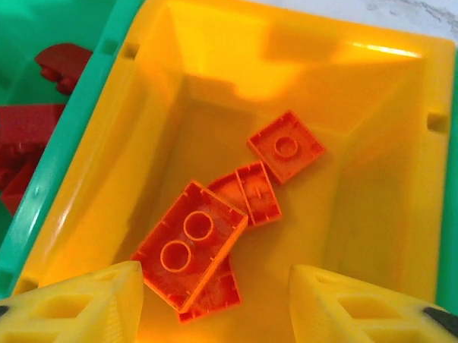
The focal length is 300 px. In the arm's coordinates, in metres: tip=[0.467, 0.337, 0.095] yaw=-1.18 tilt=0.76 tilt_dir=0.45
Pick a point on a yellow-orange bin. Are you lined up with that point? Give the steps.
Yellow-orange bin: at (209, 67)
Spot straight below the gripper: (223, 273)
Gap right in the image ≈ -0.006 m
Gap up in the image ≈ 0.099 m
Image right, in the arm's axes = (cos(yaw), sin(yaw)) = (cos(-1.18), sin(-1.18)) = (0.381, -0.925)
Image up, in the arm's axes = (-sin(yaw), cos(yaw)) = (0.925, 0.381)
Move = gap right × image right + gap up × image up = -0.006 × (0.381, -0.925) + 0.099 × (0.925, 0.381) = (0.089, 0.043) m
New position = tip + move = (0.467, 0.337) + (0.089, 0.043) = (0.556, 0.380) m
Distance to move = √(0.089² + 0.043²) = 0.099 m
Lined up (within 0.02 m)? 0.099 ≥ 0.02, so no
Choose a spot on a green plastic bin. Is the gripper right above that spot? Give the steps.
Green plastic bin: at (21, 16)
Spot straight below the gripper: (223, 273)
Gap right in the image ≈ -0.107 m
Gap up in the image ≈ 0.129 m
Image right, in the arm's axes = (cos(yaw), sin(yaw)) = (cos(-1.18), sin(-1.18)) = (0.381, -0.925)
Image up, in the arm's axes = (-sin(yaw), cos(yaw)) = (0.925, 0.381)
Move = gap right × image right + gap up × image up = -0.107 × (0.381, -0.925) + 0.129 × (0.925, 0.381) = (0.079, 0.148) m
New position = tip + move = (0.467, 0.337) + (0.079, 0.148) = (0.546, 0.485) m
Distance to move = √(0.079² + 0.148²) = 0.168 m
Lined up (within 0.02 m)? 0.168 ≥ 0.02, so no
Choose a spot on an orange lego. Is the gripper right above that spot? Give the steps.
Orange lego: at (286, 146)
Spot straight below the gripper: (223, 273)
Gap right in the image ≈ 0.035 m
Gap up in the image ≈ 0.068 m
Image right, in the arm's axes = (cos(yaw), sin(yaw)) = (cos(-1.18), sin(-1.18)) = (0.381, -0.925)
Image up, in the arm's axes = (-sin(yaw), cos(yaw)) = (0.925, 0.381)
Move = gap right × image right + gap up × image up = 0.035 × (0.381, -0.925) + 0.068 × (0.925, 0.381) = (0.076, -0.006) m
New position = tip + move = (0.467, 0.337) + (0.076, -0.006) = (0.543, 0.331) m
Distance to move = √(0.076² + (-0.006)²) = 0.076 m
Lined up (within 0.02 m)? 0.076 ≥ 0.02, so no
